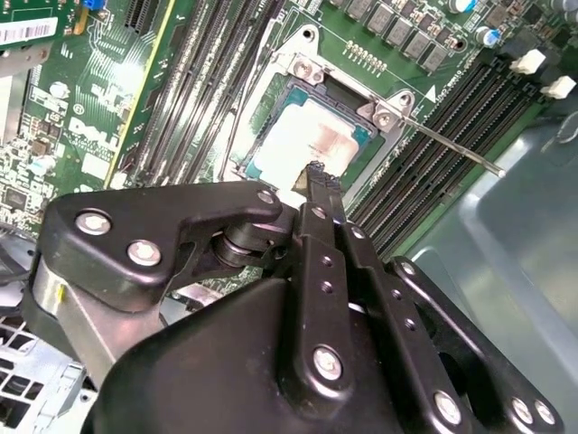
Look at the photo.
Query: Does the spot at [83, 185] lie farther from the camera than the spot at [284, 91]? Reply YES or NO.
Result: YES.
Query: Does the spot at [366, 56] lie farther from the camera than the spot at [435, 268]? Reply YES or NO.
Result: NO.
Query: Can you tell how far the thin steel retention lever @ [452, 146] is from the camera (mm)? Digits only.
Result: 183
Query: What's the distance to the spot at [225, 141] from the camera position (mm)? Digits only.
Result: 186
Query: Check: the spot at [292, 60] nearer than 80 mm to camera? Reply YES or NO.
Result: NO.
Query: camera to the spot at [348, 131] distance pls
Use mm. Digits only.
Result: 177
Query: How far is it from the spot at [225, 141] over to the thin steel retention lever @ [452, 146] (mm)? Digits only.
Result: 117
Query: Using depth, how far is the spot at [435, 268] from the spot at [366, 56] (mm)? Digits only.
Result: 118
